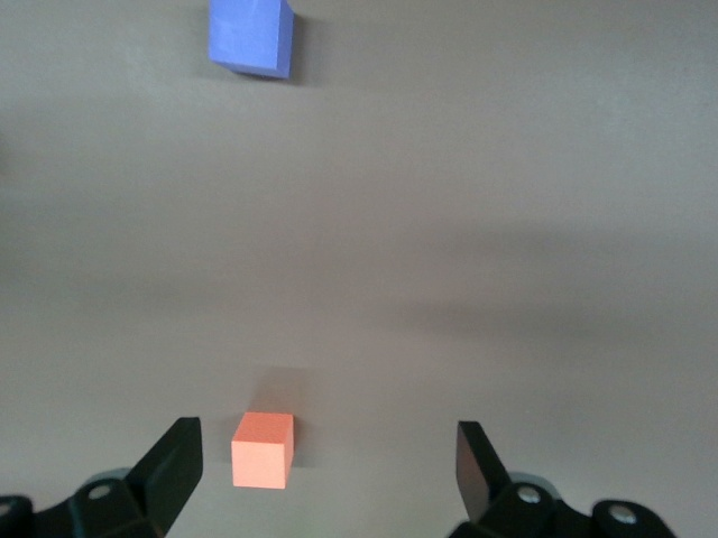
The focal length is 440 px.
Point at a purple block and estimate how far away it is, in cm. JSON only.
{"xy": [252, 37], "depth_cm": 36.8}
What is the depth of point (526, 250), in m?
0.478
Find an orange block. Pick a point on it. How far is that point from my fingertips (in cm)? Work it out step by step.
Where the fingertips would meet: pixel (333, 428), depth ~ 16.4 cm
Orange block: pixel (264, 451), depth ~ 49.3 cm
Forward = object depth - fingertip depth = 49.3 - 16.4 = 32.9 cm
Right of the fingertips ~ -10.1 cm
Down from the fingertips ~ 14.6 cm
Distance = sqrt(forward**2 + right**2 + down**2) = sqrt(32.9**2 + (-10.1)**2 + 14.6**2) = 37.4 cm
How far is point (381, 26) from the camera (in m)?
0.417
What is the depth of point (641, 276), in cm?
48.4
